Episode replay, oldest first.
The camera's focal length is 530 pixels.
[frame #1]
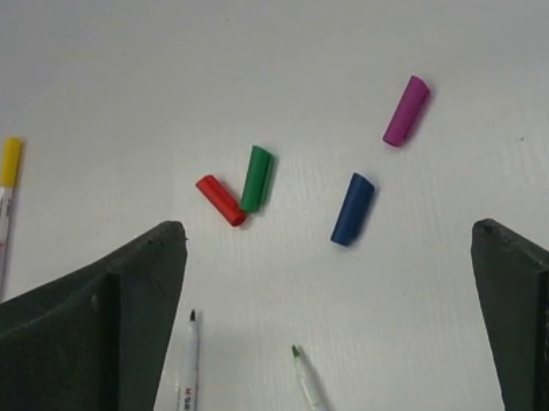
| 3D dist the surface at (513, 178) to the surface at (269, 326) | 161 mm |
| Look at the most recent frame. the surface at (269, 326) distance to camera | 315 mm |
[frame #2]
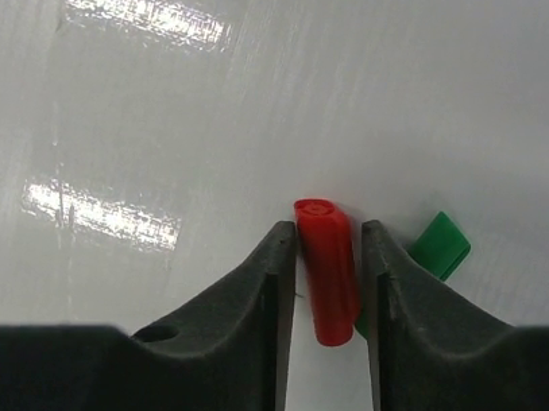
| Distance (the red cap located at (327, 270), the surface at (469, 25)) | 75 mm |
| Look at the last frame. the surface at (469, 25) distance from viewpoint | 130 mm |
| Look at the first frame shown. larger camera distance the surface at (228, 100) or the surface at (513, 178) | the surface at (228, 100) |
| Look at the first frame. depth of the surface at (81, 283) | 103 mm |
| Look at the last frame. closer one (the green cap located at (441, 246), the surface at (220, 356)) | the surface at (220, 356) |
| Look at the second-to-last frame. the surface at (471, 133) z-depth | 285 mm |
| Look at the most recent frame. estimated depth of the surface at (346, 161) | 145 mm |
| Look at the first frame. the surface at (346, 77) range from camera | 330 mm |
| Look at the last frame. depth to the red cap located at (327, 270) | 145 mm |
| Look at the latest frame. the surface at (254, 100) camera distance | 144 mm |
